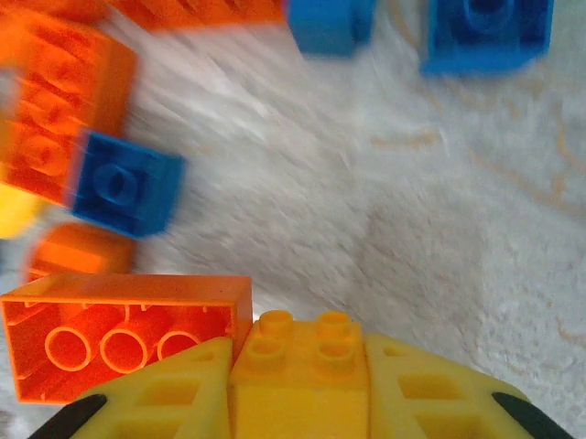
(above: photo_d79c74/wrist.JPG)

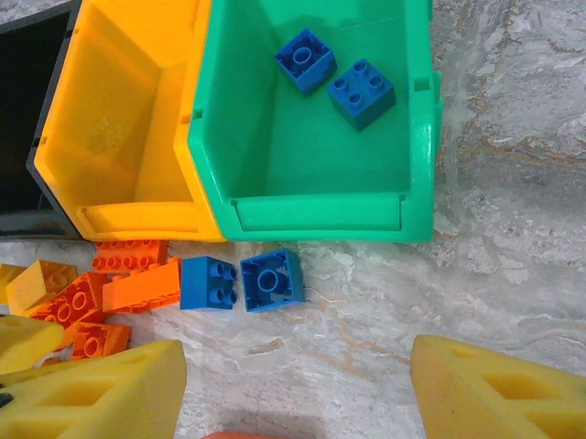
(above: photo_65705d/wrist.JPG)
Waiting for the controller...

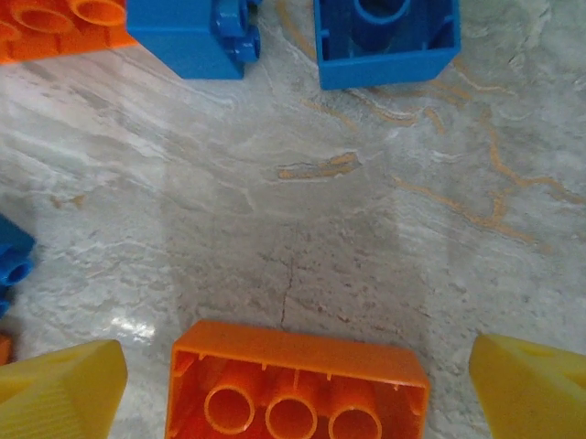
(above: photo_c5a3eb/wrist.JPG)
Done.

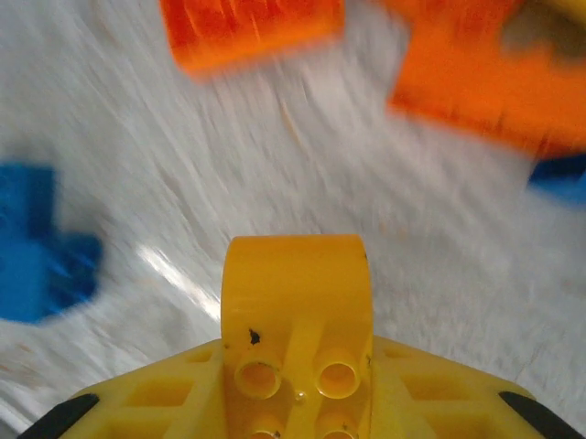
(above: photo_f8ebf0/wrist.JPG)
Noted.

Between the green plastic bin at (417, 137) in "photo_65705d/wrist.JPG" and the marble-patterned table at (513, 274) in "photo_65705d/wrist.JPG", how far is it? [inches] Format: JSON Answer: {"result_in": 4}
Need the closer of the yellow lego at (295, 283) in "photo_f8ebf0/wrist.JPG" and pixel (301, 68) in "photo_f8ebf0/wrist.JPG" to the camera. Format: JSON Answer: {"result": "yellow lego at (295, 283) in \"photo_f8ebf0/wrist.JPG\""}
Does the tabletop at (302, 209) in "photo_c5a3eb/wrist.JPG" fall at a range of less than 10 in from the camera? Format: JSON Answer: {"result": true}
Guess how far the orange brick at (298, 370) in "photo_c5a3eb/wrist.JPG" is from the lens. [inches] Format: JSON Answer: {"result_in": 4}
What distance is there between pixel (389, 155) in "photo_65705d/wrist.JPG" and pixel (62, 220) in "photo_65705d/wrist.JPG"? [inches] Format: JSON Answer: {"result_in": 9}
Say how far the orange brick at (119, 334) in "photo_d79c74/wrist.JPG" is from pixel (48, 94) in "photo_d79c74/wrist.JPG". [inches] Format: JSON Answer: {"result_in": 4}
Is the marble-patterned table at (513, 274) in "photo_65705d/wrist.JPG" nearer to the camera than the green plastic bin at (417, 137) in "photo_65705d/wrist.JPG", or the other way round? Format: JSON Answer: {"result": "green plastic bin"}
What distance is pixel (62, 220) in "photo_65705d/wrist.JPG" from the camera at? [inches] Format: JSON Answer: {"result_in": 10}
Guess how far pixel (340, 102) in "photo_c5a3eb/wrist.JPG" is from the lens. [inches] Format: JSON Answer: {"result_in": 4}
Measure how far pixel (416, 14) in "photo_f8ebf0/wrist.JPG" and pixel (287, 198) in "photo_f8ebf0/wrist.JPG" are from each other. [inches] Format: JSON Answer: {"result_in": 3}
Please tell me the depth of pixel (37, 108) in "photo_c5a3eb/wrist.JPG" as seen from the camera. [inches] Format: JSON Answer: {"result_in": 4}
